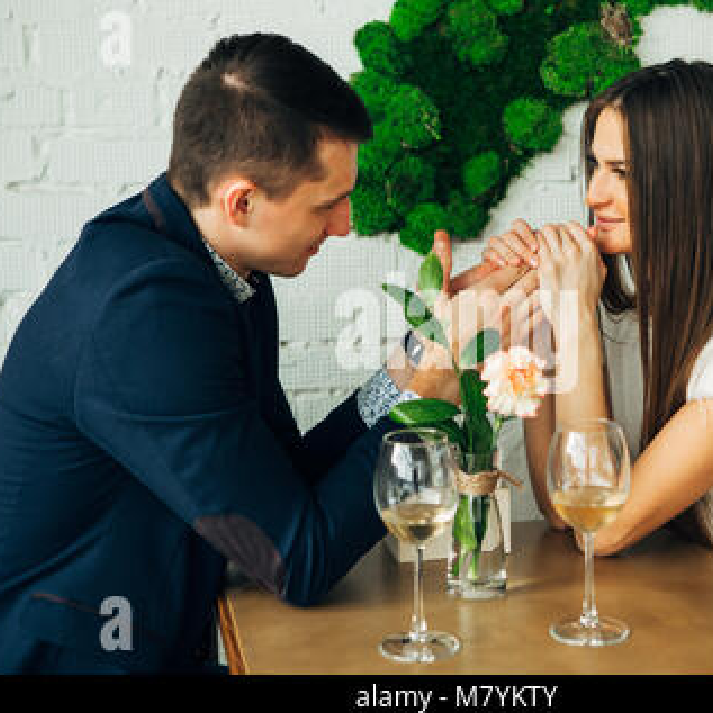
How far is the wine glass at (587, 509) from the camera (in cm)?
101.7
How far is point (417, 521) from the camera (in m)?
0.983
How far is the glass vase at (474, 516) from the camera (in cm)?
114.0
